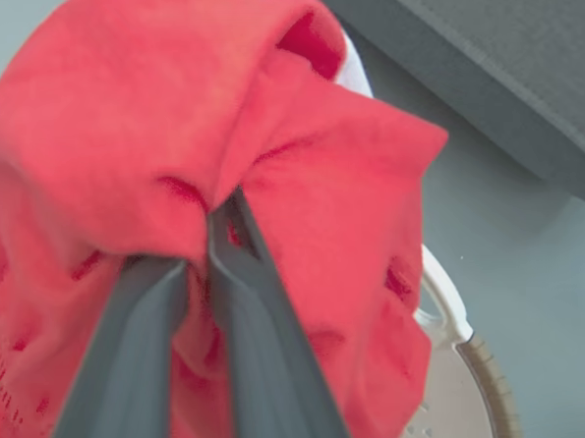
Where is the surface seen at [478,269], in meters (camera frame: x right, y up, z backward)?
(0.145, -0.038, -0.419)

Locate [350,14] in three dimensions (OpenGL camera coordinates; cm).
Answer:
(5.0, 17.5, -40.7)

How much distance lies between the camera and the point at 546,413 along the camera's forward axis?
1.306 ft

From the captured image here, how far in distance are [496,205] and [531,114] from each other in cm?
10.4

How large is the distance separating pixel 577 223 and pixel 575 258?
0.032 metres

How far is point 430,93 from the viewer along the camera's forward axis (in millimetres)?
460

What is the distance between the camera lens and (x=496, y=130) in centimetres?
40.3

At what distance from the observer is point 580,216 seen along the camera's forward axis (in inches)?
17.96

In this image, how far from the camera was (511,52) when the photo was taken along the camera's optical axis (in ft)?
1.073

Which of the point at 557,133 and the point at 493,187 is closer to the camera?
the point at 557,133

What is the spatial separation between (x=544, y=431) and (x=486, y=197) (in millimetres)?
178

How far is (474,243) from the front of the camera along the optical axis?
16.77 inches

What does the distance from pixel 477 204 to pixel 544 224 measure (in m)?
0.058

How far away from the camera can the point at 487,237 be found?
1.412 feet

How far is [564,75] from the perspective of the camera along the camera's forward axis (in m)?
0.316

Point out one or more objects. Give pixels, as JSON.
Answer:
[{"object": "bunched red garment", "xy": [172, 101]}]
